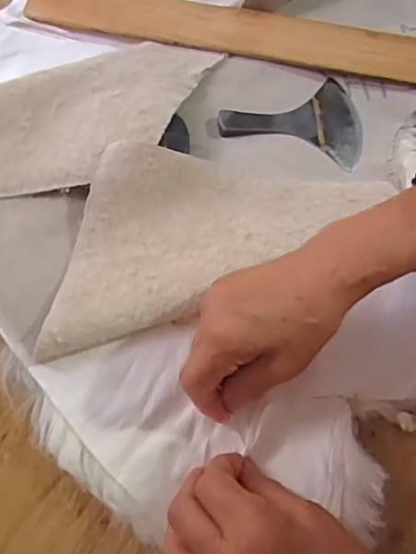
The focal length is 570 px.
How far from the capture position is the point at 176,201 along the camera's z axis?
468mm

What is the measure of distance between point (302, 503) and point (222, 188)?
0.777 feet

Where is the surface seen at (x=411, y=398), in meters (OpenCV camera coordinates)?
(0.139, 0.078, 0.418)

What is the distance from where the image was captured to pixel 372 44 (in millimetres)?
527

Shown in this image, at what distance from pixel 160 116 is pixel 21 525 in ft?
1.038

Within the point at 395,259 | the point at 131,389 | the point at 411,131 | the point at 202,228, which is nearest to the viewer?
the point at 395,259

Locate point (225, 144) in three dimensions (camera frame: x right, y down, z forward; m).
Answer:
(0.017, -0.121, 0.504)

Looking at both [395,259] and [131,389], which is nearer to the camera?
[395,259]

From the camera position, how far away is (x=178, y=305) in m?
0.427

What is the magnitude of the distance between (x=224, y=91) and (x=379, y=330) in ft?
0.842

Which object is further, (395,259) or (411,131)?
(411,131)

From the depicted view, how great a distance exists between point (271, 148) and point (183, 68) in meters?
0.120

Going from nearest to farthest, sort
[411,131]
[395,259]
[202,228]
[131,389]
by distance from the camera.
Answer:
[395,259] < [131,389] < [202,228] < [411,131]

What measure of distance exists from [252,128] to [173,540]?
12.75 inches

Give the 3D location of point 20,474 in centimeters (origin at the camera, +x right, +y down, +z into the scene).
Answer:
(-12.1, 12.3, 40.3)

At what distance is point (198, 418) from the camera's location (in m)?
0.410

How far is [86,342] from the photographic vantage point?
41.8cm

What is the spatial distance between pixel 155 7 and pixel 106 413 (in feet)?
1.278

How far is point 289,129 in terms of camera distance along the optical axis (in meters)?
0.511

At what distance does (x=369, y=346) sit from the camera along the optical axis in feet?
1.409

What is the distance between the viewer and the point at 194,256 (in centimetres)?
44.8

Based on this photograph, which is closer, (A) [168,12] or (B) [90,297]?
(B) [90,297]

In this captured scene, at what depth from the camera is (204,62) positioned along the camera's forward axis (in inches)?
21.07
